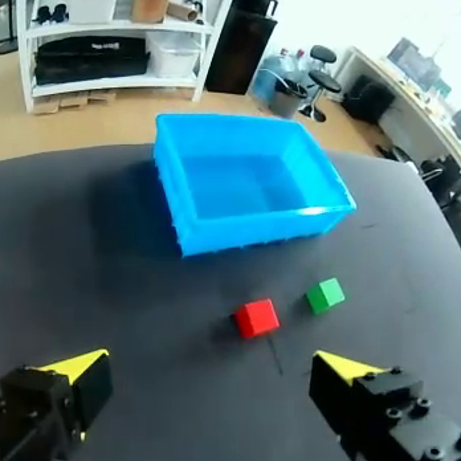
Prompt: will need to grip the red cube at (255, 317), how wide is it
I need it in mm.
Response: About 38 millimetres across.

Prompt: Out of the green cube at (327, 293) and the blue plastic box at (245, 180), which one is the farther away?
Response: The blue plastic box.

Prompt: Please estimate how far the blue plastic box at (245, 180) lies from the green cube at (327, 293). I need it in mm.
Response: Estimated: 190 millimetres.

